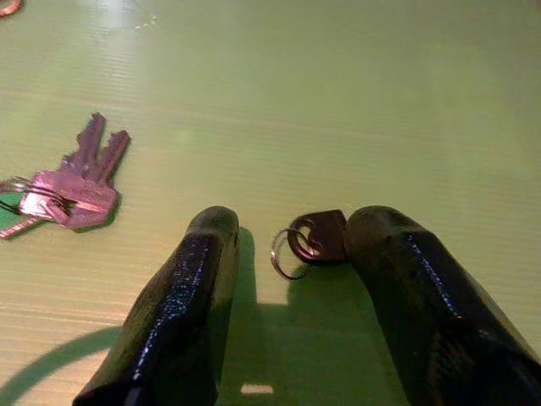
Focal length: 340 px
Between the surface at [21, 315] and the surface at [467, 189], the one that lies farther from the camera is the surface at [467, 189].
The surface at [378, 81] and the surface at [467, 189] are 0.068 metres apart.
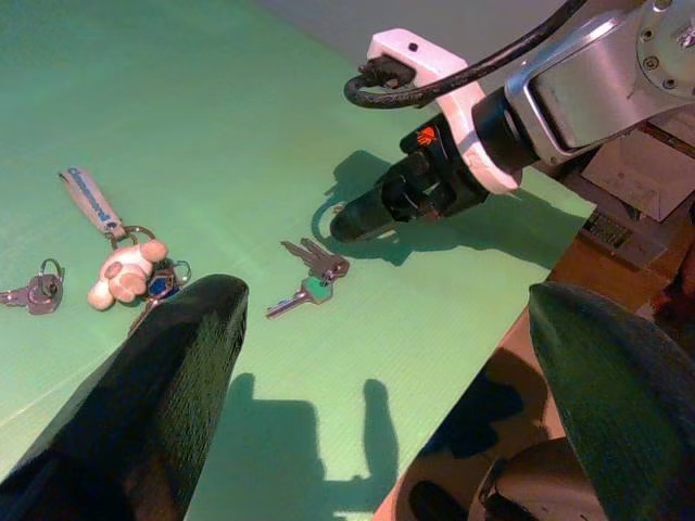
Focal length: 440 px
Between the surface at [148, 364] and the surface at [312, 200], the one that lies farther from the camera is the surface at [312, 200].
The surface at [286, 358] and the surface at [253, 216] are 0.120 metres apart.
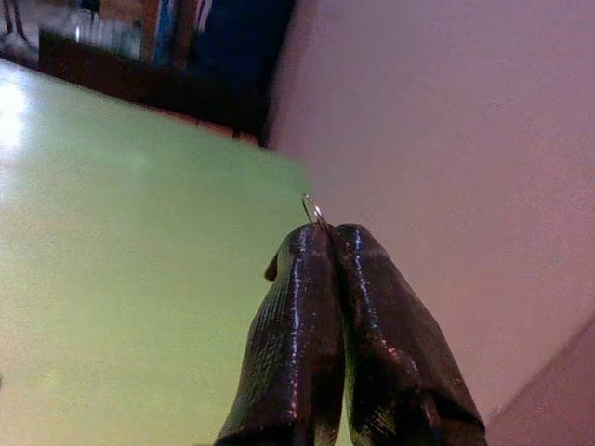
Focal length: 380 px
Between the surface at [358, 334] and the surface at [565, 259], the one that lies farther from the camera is the surface at [565, 259].
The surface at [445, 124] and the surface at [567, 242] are 0.139 metres apart.
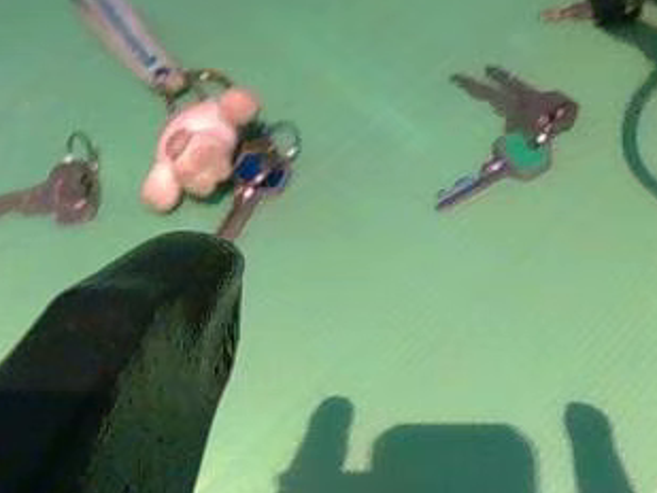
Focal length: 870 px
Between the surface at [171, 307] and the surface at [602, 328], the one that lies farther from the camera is the surface at [602, 328].
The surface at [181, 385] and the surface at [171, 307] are 0.009 metres apart.
